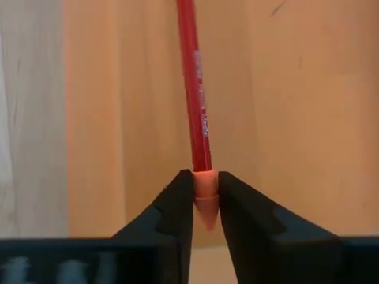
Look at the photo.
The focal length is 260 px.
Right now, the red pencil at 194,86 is 1.6 inches from the gripper tips.
